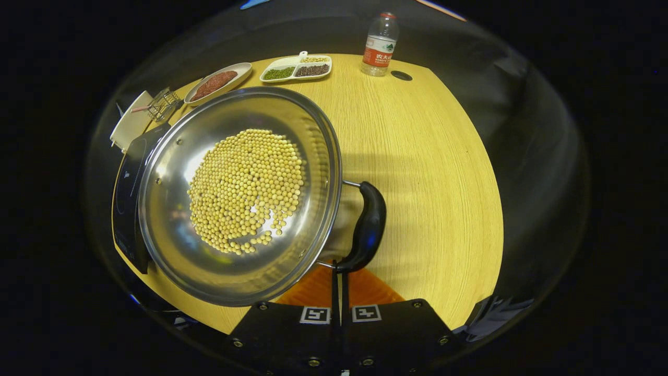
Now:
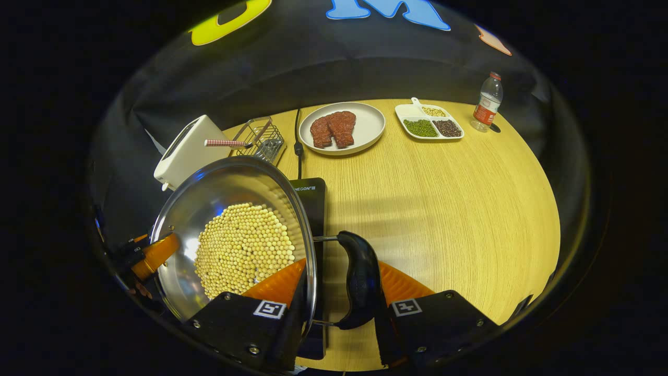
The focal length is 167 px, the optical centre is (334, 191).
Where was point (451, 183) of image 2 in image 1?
[433, 128]
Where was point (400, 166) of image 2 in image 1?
[376, 103]
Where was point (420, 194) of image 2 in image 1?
[397, 130]
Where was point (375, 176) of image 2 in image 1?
[346, 108]
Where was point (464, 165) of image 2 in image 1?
[446, 117]
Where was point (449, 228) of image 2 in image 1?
[431, 171]
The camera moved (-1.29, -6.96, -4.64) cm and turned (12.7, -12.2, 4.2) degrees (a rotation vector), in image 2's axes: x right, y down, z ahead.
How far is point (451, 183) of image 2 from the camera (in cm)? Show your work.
In image 1: (433, 128)
Lens distortion: too large to triangulate
Depth by eye: about 26.3 cm
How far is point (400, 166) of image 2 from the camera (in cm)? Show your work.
In image 1: (376, 103)
Lens distortion: too large to triangulate
Depth by eye: about 31.1 cm
